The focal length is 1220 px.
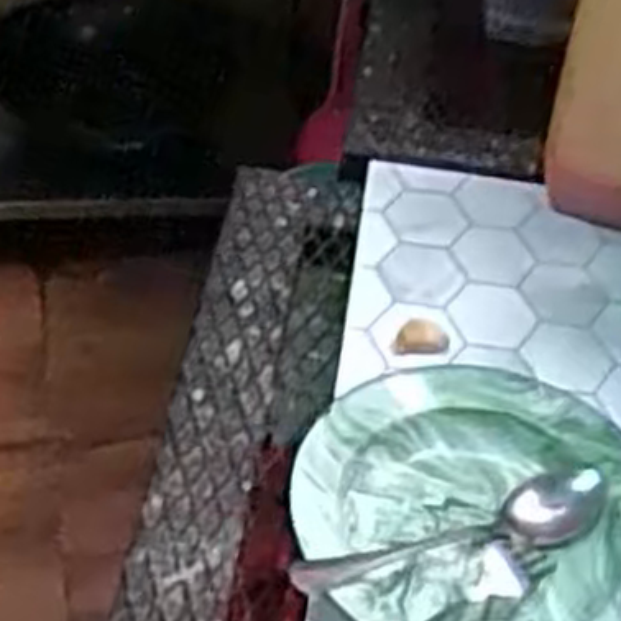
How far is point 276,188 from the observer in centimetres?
91.8

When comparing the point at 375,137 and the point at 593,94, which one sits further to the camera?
the point at 375,137

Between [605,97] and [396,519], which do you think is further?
[605,97]

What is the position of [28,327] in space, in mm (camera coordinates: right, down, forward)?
(-415, 25, 1848)

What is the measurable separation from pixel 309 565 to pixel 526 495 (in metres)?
0.142

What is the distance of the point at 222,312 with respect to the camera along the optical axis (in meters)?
0.823

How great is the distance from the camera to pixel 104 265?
6.141ft

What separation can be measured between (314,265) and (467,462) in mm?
207

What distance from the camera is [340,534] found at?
0.674 meters

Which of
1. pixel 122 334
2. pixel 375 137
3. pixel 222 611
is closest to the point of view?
pixel 222 611

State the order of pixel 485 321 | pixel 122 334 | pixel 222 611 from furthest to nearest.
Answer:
pixel 122 334, pixel 485 321, pixel 222 611

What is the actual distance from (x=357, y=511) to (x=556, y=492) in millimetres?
115

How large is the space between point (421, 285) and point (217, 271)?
0.140 metres

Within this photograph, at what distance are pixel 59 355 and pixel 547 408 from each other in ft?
3.889

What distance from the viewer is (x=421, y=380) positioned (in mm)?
743

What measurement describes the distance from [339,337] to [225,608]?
0.724 ft

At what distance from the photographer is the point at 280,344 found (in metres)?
0.809

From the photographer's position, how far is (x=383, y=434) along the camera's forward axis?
72.1 cm

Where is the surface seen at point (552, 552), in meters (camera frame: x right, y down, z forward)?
(0.137, 0.137, 0.684)

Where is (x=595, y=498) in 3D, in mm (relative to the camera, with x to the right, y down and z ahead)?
(166, 110, 702)

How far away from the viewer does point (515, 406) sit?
2.431 ft

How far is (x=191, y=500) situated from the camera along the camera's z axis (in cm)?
70.8
